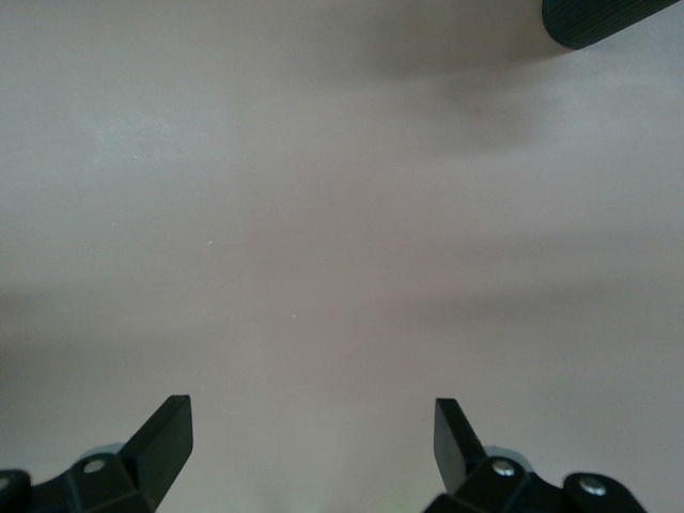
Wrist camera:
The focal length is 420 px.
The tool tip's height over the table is 406 mm.
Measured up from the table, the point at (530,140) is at 0 mm.
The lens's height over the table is 553 mm.
